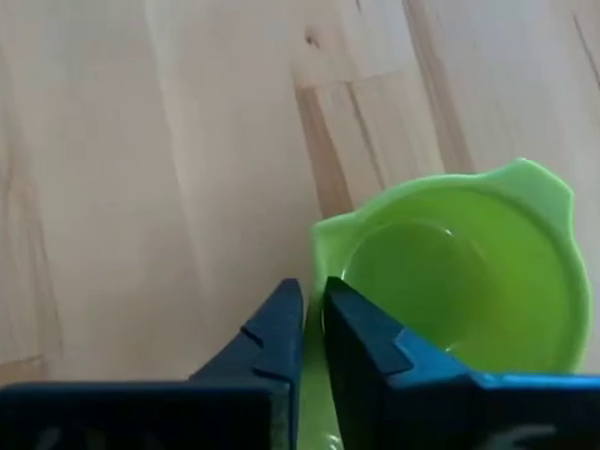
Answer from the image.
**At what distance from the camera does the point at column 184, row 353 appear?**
127 mm.

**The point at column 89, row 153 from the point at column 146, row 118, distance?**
23 mm.

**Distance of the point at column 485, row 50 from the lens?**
146 mm.

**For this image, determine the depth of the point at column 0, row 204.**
127 mm.

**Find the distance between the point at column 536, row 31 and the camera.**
148 mm.

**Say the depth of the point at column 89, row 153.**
131 mm.

